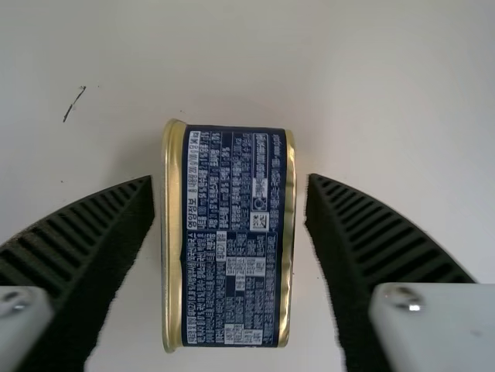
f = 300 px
the can at (x=232, y=248) estimated length (cm): 9.1
the can at (x=232, y=248) - width (cm): 5.2
distance camera to the can at (x=232, y=248) (cm): 12.0
